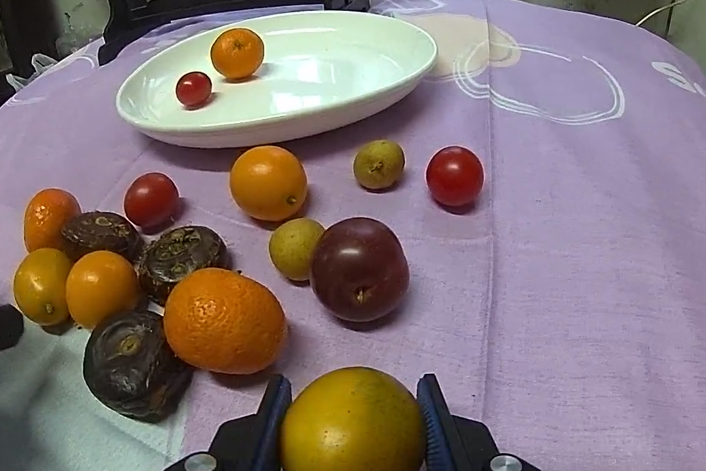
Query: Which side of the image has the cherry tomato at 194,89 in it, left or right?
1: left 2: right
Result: 1: left
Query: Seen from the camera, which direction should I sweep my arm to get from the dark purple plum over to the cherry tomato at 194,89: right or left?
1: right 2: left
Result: 2: left
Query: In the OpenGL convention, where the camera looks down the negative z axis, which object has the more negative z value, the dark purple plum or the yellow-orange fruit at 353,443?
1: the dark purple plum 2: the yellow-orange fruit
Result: 1: the dark purple plum
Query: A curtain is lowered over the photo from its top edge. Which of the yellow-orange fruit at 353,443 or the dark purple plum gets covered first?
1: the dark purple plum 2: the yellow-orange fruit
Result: 1: the dark purple plum
